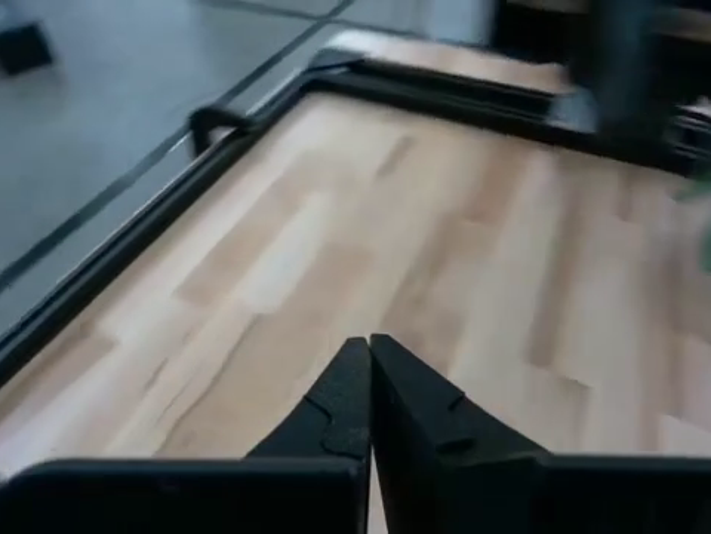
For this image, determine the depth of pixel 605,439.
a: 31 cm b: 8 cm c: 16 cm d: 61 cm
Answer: a
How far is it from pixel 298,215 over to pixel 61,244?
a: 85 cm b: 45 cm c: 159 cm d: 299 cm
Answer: c
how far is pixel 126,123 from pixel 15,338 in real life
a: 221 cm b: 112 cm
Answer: a
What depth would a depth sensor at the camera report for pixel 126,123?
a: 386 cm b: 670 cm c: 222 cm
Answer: c
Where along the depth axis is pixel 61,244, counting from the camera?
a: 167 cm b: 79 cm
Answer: a
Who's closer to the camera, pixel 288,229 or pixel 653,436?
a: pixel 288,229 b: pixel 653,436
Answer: b
